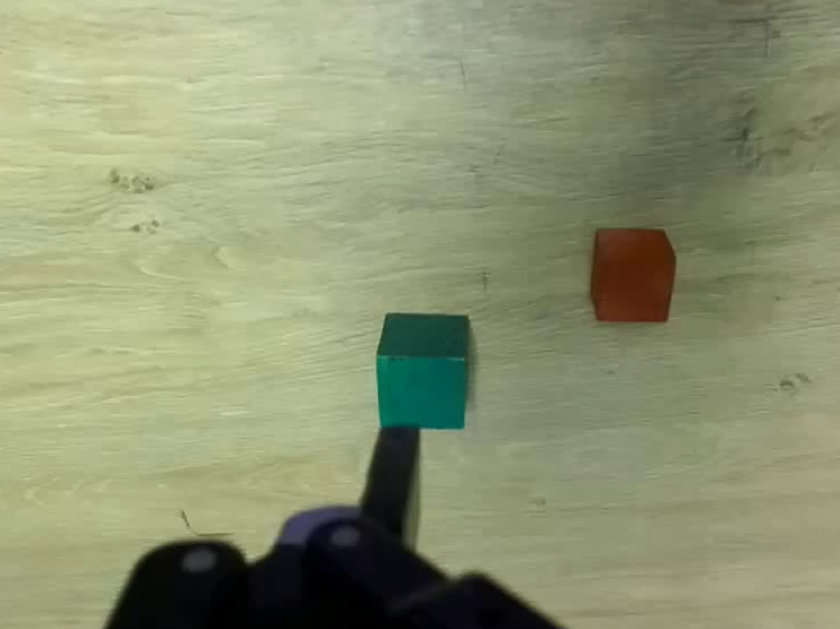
Operator: From the camera's view, to catch the green block at pixel x=426, y=338 before it topples sideways into the orange block at pixel x=632, y=276, put the support on its right or left side?
Robot: Right.
Operator: Which direction, left or right as seen in the image, should the orange block at pixel x=632, y=276 be nudged to get it farther from the green block at pixel x=426, y=338?
Robot: Right.
